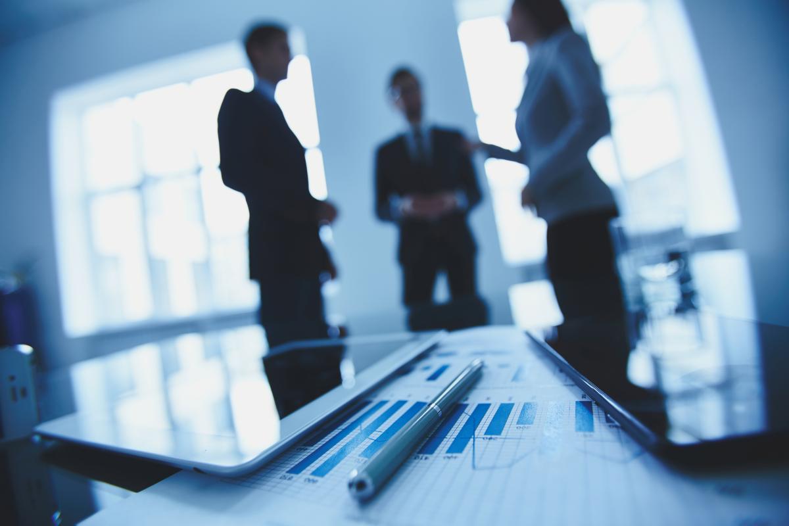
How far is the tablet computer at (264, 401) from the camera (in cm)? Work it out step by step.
Opposite edges: (37, 432), (444, 335)
Physical size across the line of sight: about 37.5 cm
Size in pixels = sqrt((444 - 37)^2 + (432 - 335)^2) = 418 px
Focal length: about 330 px
Distance = focal length * physical size / size in pixels = 330 * 37.5 / 418 = 29.6 cm
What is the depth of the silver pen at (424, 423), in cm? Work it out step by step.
Opposite edges: (483, 364), (352, 496)
Physical size across the line of sight: about 9.8 cm
Size in pixels = sqrt((483 - 352)^2 + (496 - 364)^2) = 186 px
Distance = focal length * physical size / size in pixels = 330 * 9.8 / 186 = 17.4 cm
